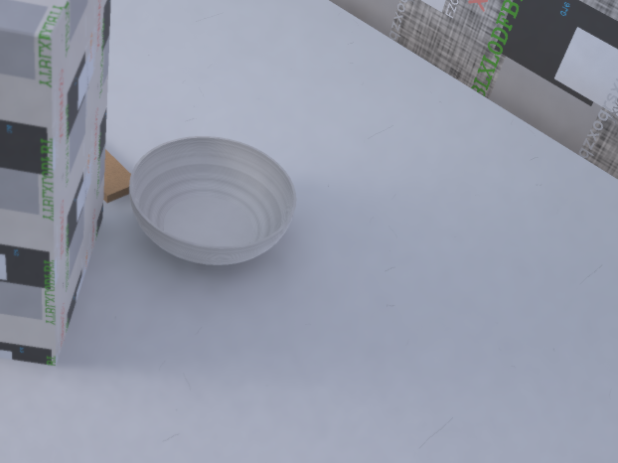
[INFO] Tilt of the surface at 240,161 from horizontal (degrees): 70°
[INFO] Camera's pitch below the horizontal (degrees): 43°
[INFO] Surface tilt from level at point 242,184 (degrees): 45°
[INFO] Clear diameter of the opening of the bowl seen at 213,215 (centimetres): 10.1 centimeters
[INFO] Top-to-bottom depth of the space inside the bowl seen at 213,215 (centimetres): 3.3 centimeters
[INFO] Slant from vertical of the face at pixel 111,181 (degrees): 90°
